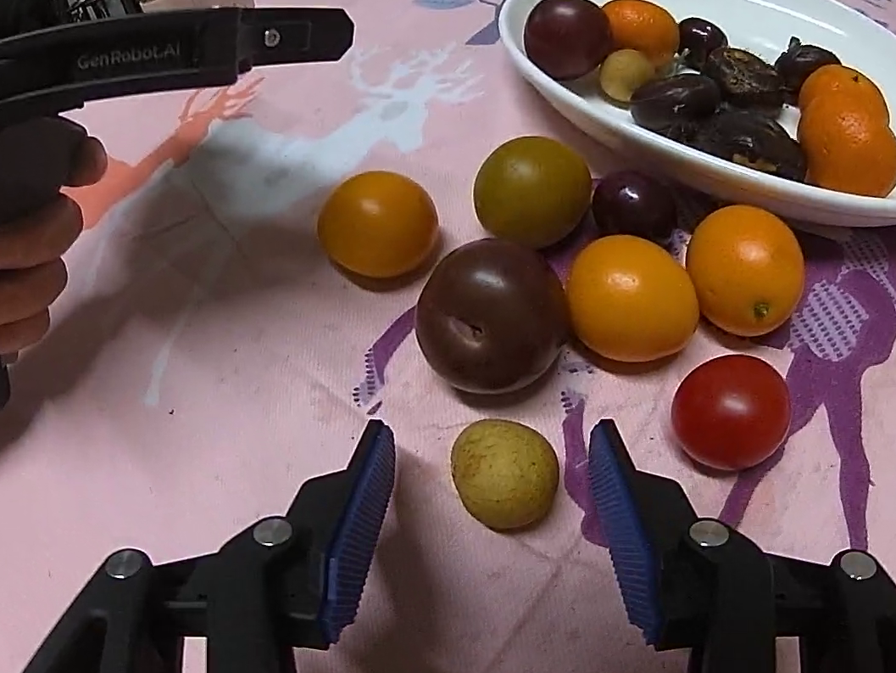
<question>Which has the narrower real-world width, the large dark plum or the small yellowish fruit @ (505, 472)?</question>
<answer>small yellowish fruit</answer>
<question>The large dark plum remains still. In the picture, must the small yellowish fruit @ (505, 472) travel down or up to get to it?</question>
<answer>up</answer>
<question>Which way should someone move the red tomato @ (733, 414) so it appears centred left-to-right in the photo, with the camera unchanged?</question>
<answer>left</answer>
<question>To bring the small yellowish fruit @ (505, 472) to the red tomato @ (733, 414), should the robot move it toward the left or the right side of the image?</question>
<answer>right</answer>
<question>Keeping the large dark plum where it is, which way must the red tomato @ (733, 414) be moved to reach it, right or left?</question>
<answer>left</answer>
